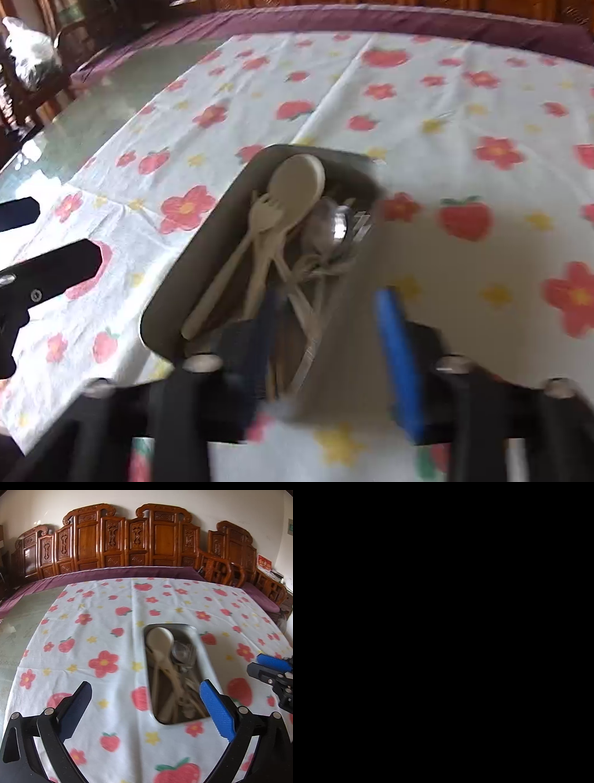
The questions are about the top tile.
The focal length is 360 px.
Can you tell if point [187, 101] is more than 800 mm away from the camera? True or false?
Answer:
false
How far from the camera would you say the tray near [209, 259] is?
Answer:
285 mm
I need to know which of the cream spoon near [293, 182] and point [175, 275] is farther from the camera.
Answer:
the cream spoon near [293, 182]
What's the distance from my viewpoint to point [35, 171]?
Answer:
535 mm
